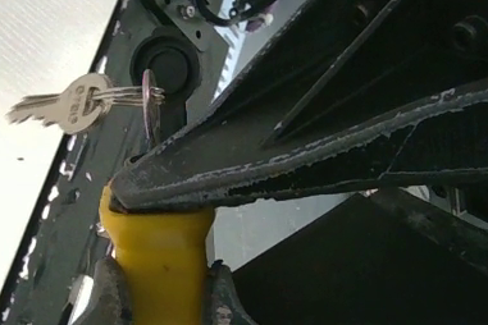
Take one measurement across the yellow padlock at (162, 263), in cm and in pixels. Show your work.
Real span ≈ 2.2 cm
Endpoints: (116, 258), (207, 268)
Apparent span = √((207 - 116)² + (268 - 258)²) = 92 px
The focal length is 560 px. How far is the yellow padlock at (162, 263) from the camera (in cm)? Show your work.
Depth = focal length · real span / apparent span = 560 · 2.2 / 92 = 13.4 cm
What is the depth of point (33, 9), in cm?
31.0
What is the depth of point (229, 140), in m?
0.123
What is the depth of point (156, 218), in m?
0.127
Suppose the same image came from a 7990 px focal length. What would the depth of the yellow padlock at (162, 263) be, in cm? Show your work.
Depth = focal length · real span / apparent span = 7990 · 2.2 / 92 = 191.1 cm
